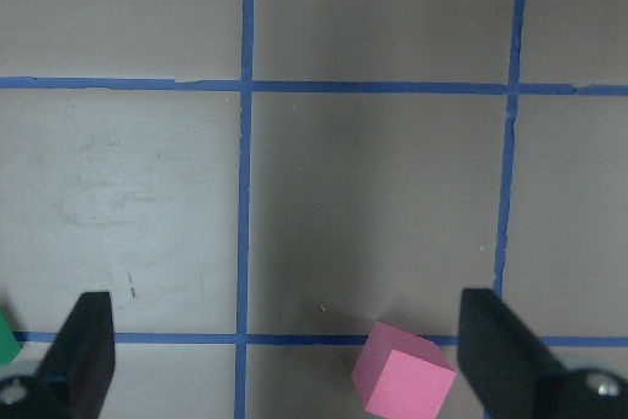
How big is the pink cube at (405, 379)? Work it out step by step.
True size ≈ 8.1 cm
Endpoints: (358, 359), (445, 396)
Size in pixels = √((445 - 358)² + (396 - 359)²) = 95 px
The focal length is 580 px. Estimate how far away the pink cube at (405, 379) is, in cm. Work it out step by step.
Depth = focal length × true size / size in pixels = 580 × 8.1 / 95 = 49.5 cm
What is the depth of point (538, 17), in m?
0.506
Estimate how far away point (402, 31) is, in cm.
50.6
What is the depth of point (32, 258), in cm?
52.8
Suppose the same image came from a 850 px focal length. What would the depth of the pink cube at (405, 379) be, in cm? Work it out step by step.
Depth = focal length × true size / size in pixels = 850 × 8.1 / 95 = 72.5 cm
